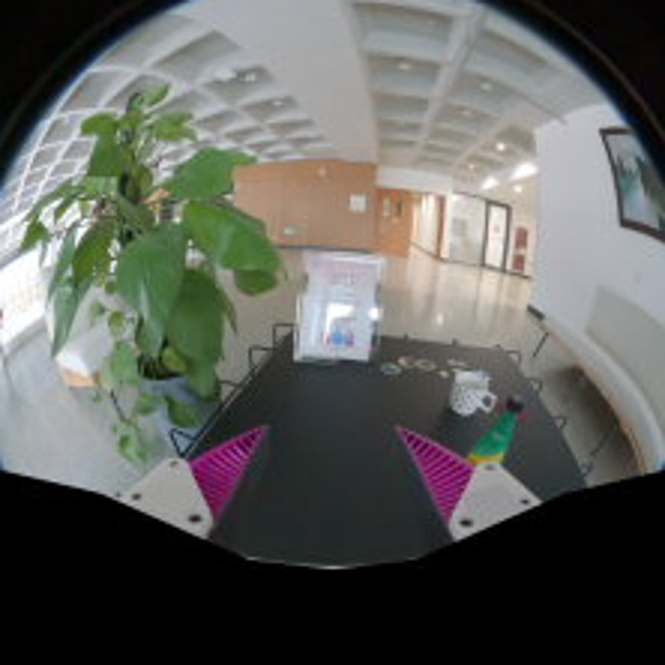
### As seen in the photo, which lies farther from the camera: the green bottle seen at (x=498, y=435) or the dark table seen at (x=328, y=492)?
The dark table

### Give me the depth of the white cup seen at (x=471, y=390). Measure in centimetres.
54.0 cm

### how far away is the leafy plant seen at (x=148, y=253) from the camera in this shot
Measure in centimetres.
36.5 cm

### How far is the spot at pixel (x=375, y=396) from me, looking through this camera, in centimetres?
64.1 cm

